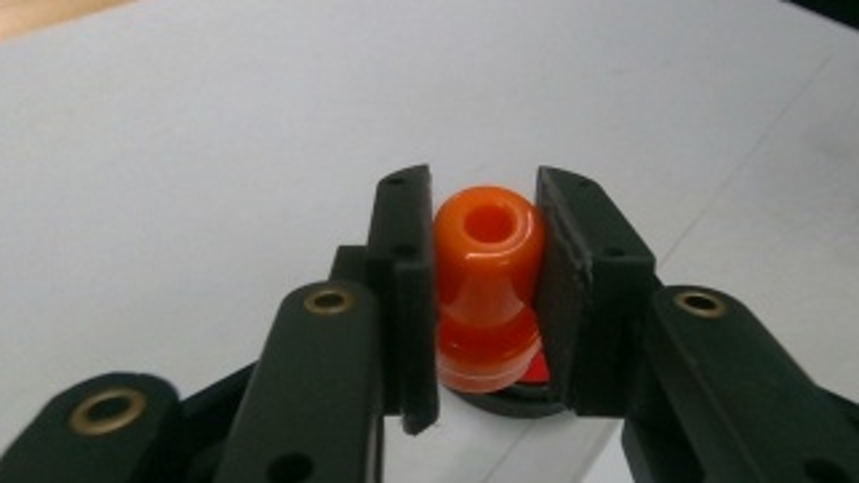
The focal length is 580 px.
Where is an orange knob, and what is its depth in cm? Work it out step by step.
Pixel: (486, 222)
Edges: (489, 188), (489, 390)
Apparent span = 390 - 188 = 202 px
True span ≈ 4.0 cm
Distance from the camera = focal length · true span / apparent span = 580 · 4.0 / 202 = 11.5 cm
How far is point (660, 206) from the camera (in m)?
0.259
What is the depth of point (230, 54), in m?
0.288
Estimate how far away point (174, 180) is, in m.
0.230
